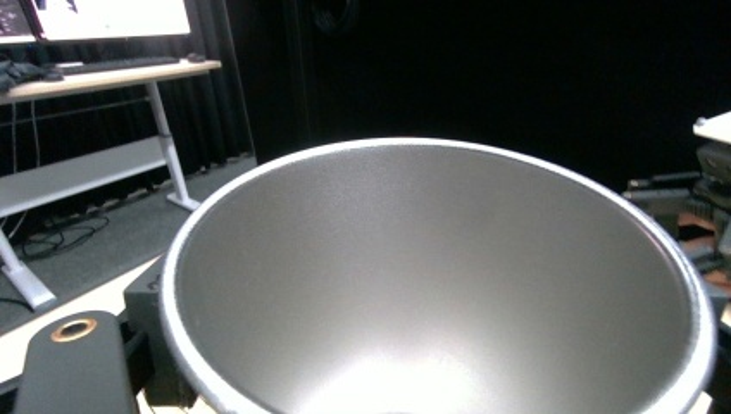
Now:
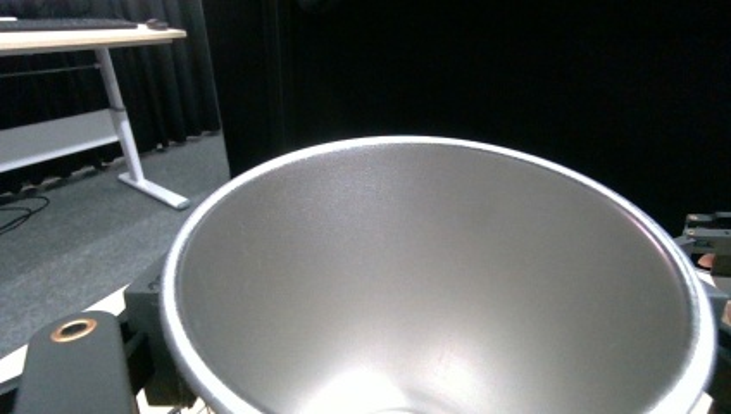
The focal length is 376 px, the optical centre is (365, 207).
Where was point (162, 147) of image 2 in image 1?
[205, 169]
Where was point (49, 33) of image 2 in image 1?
[107, 73]
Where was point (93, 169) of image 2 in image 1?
[146, 191]
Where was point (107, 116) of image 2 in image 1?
[156, 142]
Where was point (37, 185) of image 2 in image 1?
[99, 207]
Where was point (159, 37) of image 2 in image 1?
[197, 68]
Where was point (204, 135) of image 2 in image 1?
[242, 156]
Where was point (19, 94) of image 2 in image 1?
[86, 127]
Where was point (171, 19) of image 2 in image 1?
[210, 53]
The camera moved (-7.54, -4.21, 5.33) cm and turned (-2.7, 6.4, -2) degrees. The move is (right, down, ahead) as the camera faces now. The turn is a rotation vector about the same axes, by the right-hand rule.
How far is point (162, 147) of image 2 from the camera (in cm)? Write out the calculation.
In image 1: (205, 169)
Lens distortion: small
Without the rotation = (205, 169) rotated by (2.7, -6.4, 2) degrees = (153, 142)
Shift in x = 153 - 162 = -9 px, too small to triangulate
Depth by eye ≈ 228.2 cm
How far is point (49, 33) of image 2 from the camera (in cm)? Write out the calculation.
In image 1: (107, 73)
Lens distortion: small
Without the rotation = (107, 73) rotated by (2.7, -6.4, 2) degrees = (40, 29)
Shift in x = 40 - 49 = -9 px, too small to triangulate
Depth by eye ≈ 122.1 cm
